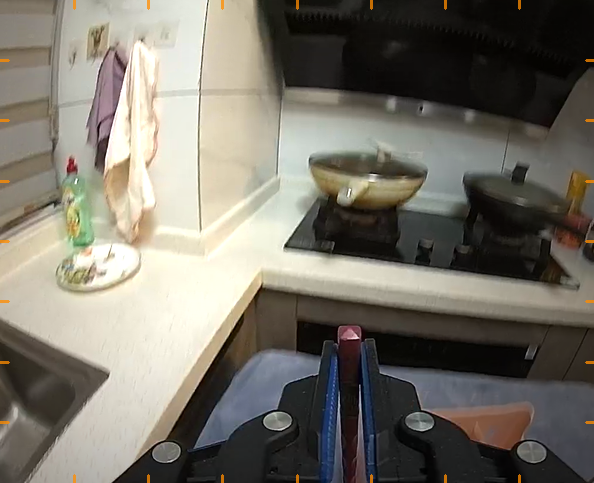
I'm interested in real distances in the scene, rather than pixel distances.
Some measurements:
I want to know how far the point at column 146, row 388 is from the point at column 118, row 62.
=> 0.652 m.
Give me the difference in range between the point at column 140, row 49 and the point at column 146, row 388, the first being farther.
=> 0.202 m.
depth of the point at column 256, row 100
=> 0.977 m.
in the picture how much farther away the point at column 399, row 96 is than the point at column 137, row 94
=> 0.371 m.
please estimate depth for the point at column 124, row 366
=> 0.466 m.
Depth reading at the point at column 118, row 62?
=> 0.658 m.
